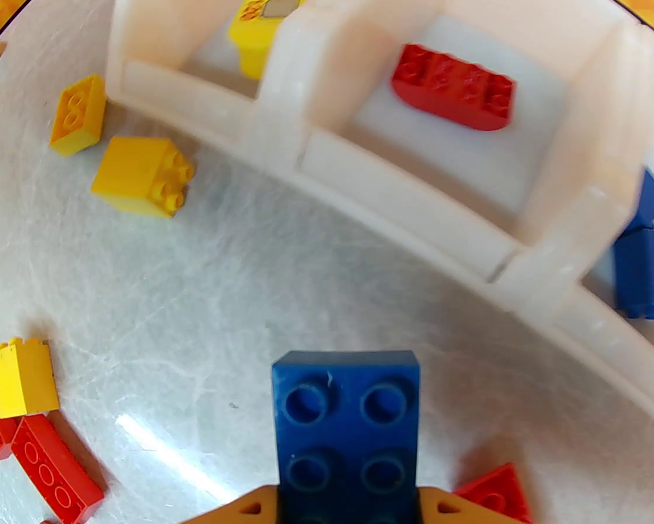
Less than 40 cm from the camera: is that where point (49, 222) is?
yes
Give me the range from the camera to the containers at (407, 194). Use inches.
5.7 in
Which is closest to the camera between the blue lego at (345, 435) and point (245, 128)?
the blue lego at (345, 435)
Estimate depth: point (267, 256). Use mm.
188 mm
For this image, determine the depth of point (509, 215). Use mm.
182 mm
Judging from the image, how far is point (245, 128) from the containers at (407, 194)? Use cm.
7.3 cm
